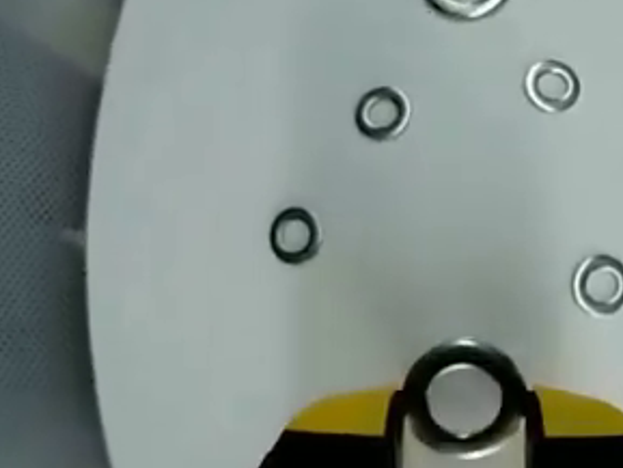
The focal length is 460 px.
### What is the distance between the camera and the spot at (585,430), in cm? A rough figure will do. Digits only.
8

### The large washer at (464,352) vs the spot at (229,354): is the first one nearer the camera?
yes

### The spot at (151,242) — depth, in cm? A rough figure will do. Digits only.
18

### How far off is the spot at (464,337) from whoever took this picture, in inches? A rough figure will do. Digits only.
5

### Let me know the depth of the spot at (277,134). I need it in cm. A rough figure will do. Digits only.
17

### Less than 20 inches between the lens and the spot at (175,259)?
yes

